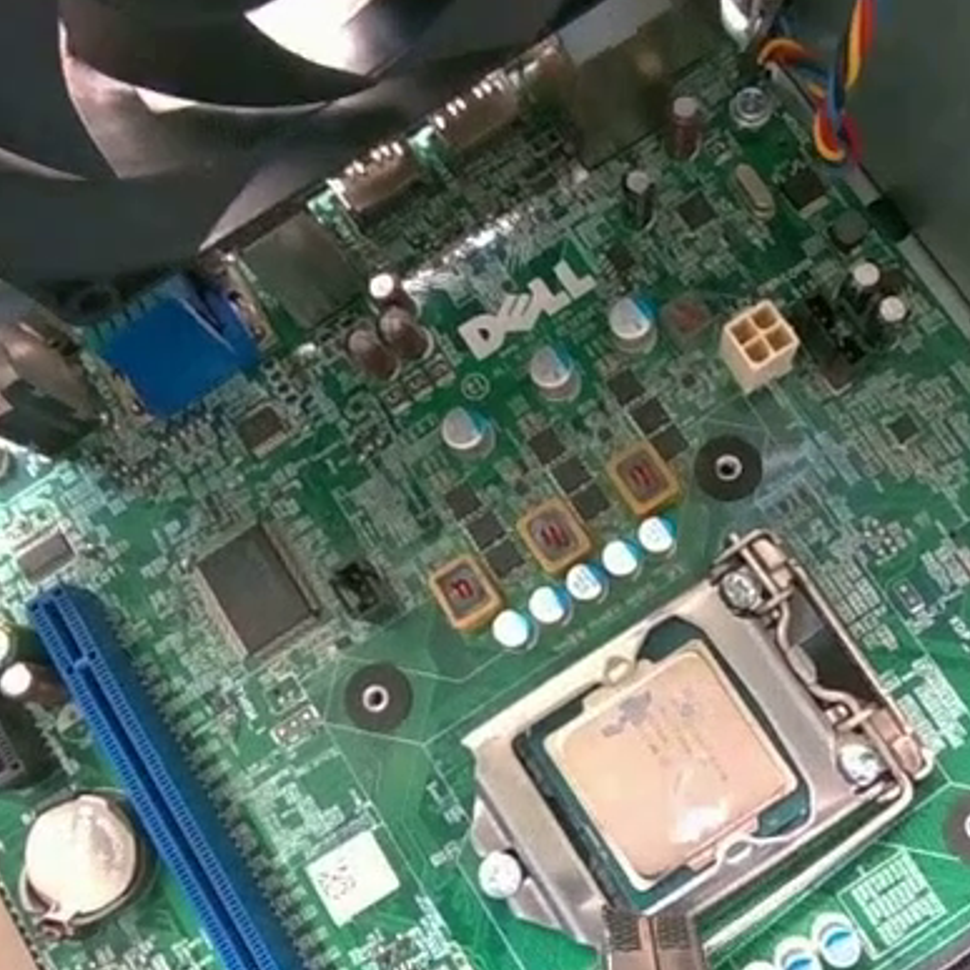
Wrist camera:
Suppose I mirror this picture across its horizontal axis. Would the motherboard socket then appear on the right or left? Right.
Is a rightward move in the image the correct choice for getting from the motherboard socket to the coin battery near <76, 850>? No.
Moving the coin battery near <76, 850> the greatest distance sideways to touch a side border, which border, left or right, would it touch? Right.
